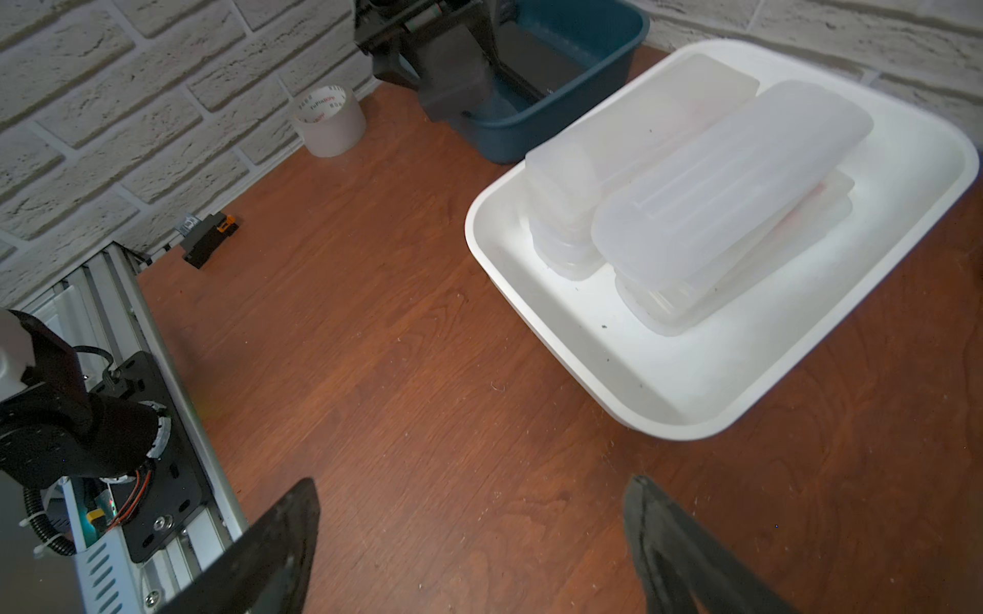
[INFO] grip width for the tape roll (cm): 9.2
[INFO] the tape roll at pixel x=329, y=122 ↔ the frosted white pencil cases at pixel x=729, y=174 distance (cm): 45.8
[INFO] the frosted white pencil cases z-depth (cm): 25.9
